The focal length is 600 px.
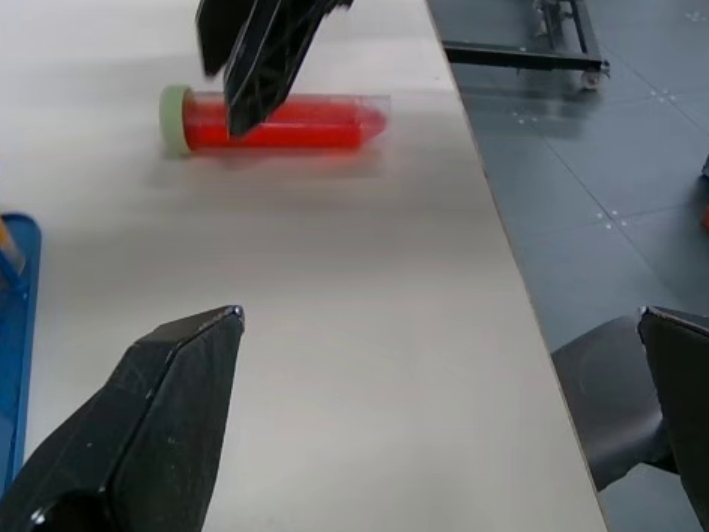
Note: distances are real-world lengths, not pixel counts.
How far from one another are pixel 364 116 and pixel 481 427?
0.563 ft

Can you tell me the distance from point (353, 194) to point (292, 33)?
0.091m

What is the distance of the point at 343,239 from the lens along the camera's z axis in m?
0.282

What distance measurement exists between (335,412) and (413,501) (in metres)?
0.044

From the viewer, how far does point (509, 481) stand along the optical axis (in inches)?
7.69

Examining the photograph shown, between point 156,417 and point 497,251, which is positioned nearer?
point 156,417

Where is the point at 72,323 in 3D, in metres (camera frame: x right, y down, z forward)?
(-0.117, 0.025, 0.253)

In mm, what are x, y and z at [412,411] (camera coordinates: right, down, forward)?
(22, 54, 216)

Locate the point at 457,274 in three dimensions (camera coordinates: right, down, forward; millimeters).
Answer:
(47, 4, 265)

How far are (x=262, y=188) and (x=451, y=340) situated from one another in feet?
0.430

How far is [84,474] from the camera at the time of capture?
6.0cm

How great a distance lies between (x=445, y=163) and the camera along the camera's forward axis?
12.70 inches

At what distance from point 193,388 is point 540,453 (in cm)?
15.9

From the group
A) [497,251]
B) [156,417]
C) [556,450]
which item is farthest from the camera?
[497,251]

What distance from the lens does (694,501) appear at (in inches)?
3.18

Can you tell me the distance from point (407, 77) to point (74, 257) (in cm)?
22.8

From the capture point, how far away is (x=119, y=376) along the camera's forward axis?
72 mm

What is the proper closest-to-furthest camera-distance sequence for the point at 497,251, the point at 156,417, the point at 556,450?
the point at 156,417 < the point at 556,450 < the point at 497,251

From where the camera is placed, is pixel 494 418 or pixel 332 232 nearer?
pixel 494 418

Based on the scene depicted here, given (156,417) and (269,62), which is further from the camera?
(269,62)

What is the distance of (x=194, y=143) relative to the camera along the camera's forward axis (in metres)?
0.320

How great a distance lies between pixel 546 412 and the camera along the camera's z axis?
0.214 metres

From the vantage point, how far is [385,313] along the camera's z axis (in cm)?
25.0
